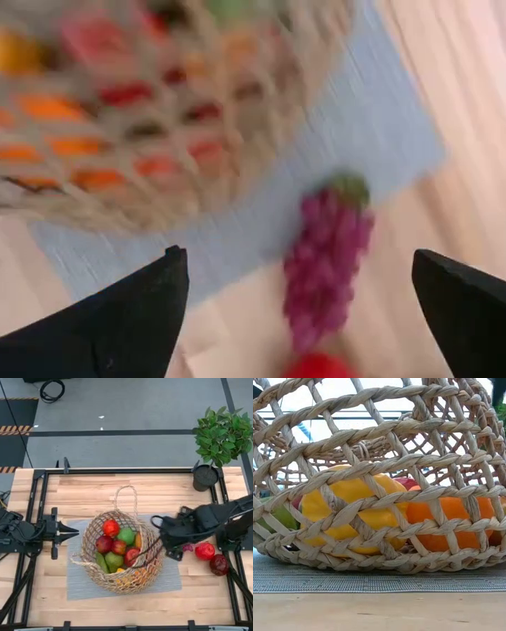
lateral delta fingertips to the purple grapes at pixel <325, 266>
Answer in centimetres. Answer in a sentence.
The left-right offset of the purple grapes at pixel <325, 266> with respect to the end effector is 3.0 centimetres to the right.
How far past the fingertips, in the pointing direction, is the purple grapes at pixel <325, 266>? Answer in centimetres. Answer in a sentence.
Ignoring sideways offset, the purple grapes at pixel <325, 266> are ahead of the fingertips along the approach axis by 15.3 centimetres.
